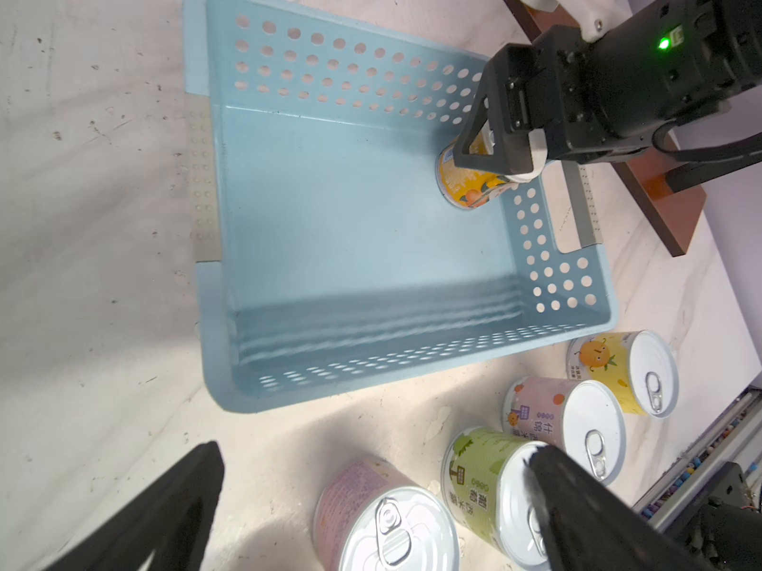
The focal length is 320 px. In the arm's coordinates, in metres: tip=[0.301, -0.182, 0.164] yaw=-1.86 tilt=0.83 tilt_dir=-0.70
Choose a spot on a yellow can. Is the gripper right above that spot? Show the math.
Yellow can: at (469, 191)
Going straight down, the gripper lands at: (296, 413)
Error right in the picture ~ 0.138 m
Error up in the picture ~ 0.176 m
Picture right, in the arm's axes = (cos(yaw), sin(yaw)) = (cos(-1.86), sin(-1.86)) = (-0.285, -0.958)
Picture up, in the arm's axes = (-sin(yaw), cos(yaw)) = (0.958, -0.285)
Move = error right * picture right + error up * picture up = 0.138 * (-0.285, -0.958) + 0.176 * (0.958, -0.285) = (0.129, -0.182) m
Goal = tip + move = (0.301, -0.182) + (0.129, -0.182) = (0.430, -0.364) m
Length of the move = sqrt(0.129**2 + (-0.182)**2) = 0.223 m
Lined up (within 0.02 m)? 0.223 >= 0.02, so no
